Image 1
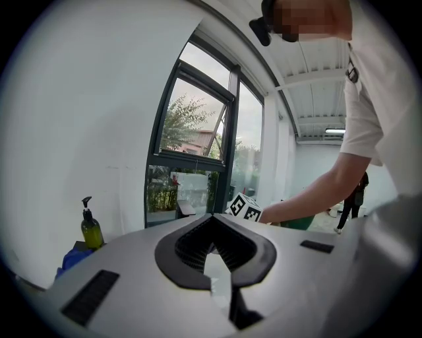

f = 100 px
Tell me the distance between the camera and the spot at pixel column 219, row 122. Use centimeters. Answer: Close to 105.3 centimeters.
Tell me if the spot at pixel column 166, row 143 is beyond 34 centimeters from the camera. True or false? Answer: True
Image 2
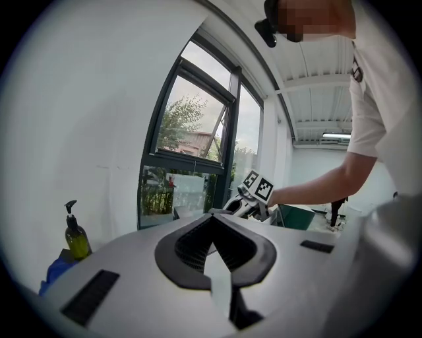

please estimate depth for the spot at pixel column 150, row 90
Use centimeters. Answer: The depth is 30.3 centimeters.
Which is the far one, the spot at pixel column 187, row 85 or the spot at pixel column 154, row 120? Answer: The spot at pixel column 187, row 85 is the farther one.
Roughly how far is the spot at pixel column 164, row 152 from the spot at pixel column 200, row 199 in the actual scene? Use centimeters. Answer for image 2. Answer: Just about 65.3 centimeters.
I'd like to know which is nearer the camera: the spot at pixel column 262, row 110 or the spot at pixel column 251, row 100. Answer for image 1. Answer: Going with the spot at pixel column 251, row 100.
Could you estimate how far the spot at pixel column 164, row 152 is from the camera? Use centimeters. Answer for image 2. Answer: Its depth is about 61.2 centimeters.
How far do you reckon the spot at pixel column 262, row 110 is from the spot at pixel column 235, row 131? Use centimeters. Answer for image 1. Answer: Roughly 138.9 centimeters in a straight line.
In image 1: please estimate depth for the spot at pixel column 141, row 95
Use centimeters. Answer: Around 32.4 centimeters.
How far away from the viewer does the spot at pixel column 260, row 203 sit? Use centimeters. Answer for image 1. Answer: It's 151.8 centimeters away.
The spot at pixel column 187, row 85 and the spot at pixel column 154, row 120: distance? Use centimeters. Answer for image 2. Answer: Best guess: 50.1 centimeters.
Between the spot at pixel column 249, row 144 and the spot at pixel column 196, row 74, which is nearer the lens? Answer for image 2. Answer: The spot at pixel column 196, row 74.
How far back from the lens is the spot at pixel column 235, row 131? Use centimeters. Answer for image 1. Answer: Roughly 104.1 centimeters from the viewpoint.
